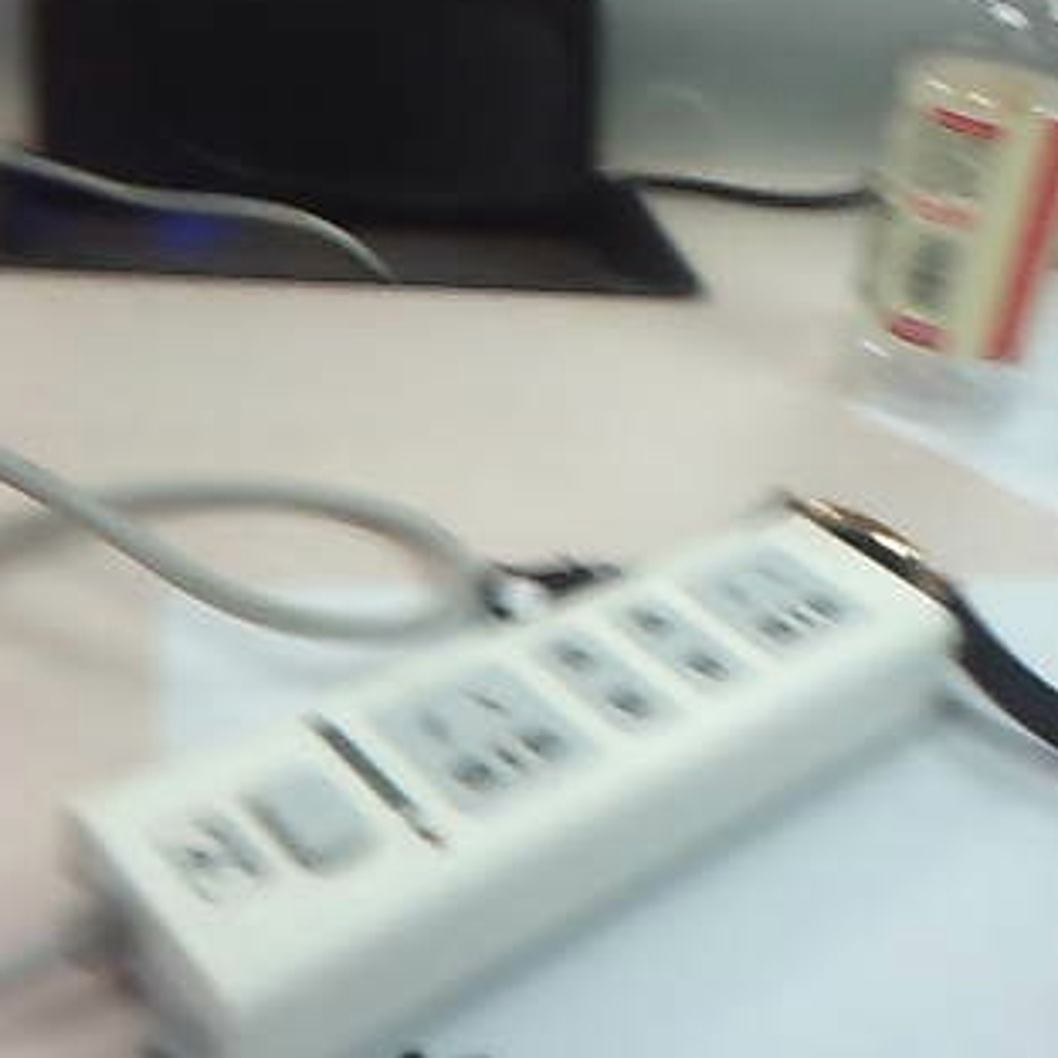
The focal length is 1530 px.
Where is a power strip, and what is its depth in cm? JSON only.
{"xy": [313, 879], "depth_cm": 26.3}
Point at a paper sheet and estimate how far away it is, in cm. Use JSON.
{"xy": [991, 1015], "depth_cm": 30.4}
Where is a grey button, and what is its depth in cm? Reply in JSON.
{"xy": [306, 812], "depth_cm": 27.4}
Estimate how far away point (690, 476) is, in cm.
47.0
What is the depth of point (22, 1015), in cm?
27.2
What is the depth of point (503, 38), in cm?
63.3
